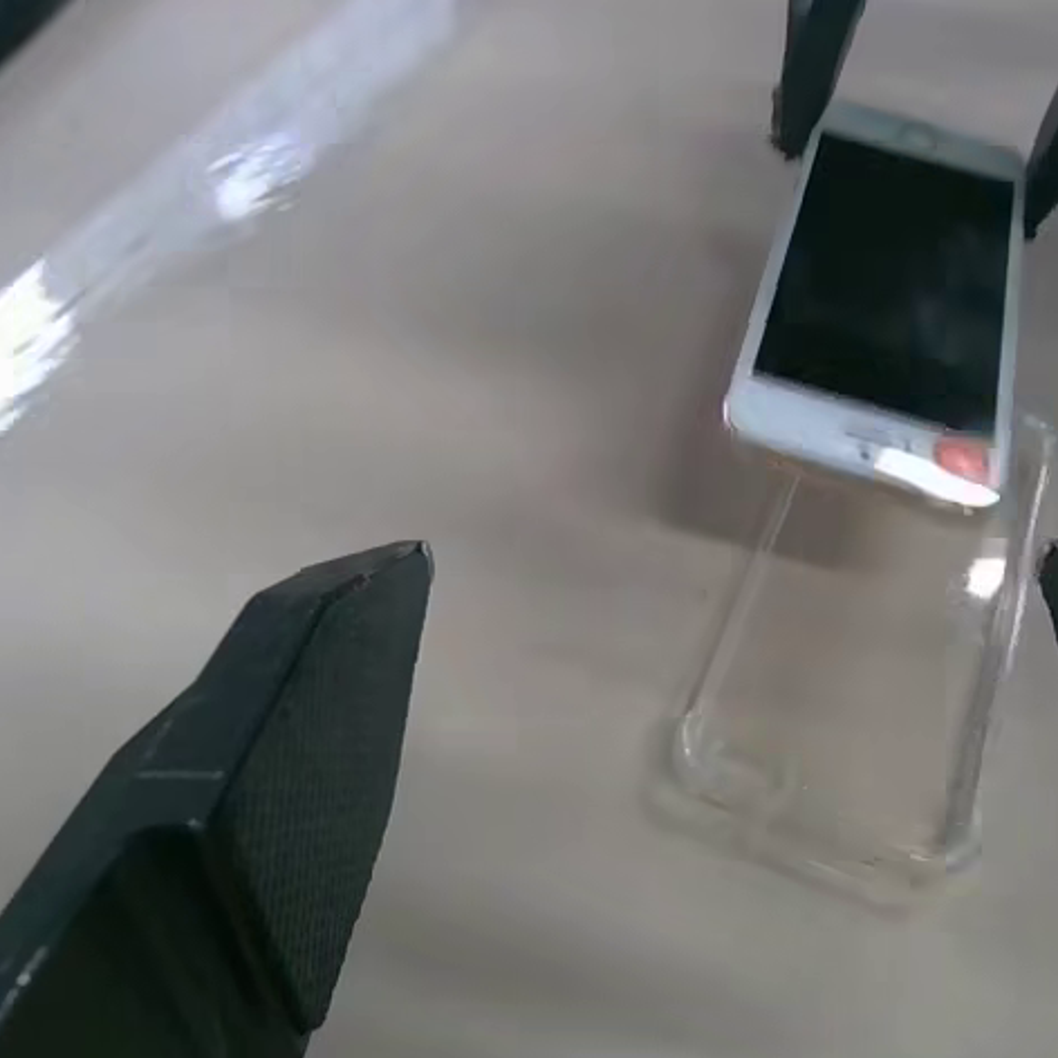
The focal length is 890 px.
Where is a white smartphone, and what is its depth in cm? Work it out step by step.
Position in the image: (875, 359)
Opposite edges: (768, 265), (1014, 335)
Size in pixels = √((1014 − 768)² + (335 − 265)²) = 256 px
Real size ≈ 5.5 cm
Distance from the camera = focal length × real size / size in pixels = 890 × 5.5 / 256 = 19.1 cm
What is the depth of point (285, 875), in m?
0.064
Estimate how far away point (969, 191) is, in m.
0.213
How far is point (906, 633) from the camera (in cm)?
18.6
